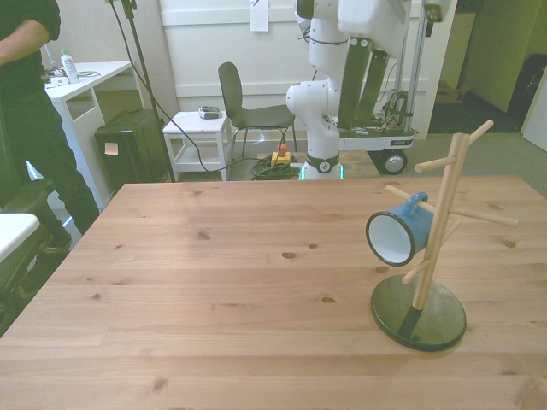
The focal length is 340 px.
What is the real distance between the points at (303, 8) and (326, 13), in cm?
5.6
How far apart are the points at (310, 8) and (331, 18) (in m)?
0.063
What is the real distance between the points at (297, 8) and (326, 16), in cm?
7.1
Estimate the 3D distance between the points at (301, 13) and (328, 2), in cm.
6.8
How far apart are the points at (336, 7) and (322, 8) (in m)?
0.032
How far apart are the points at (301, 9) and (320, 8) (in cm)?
4.6
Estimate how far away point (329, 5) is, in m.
0.781
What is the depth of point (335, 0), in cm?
77.2
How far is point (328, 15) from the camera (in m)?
0.808
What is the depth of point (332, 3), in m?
0.777
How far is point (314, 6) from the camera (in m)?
0.784
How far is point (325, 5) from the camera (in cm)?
78.1
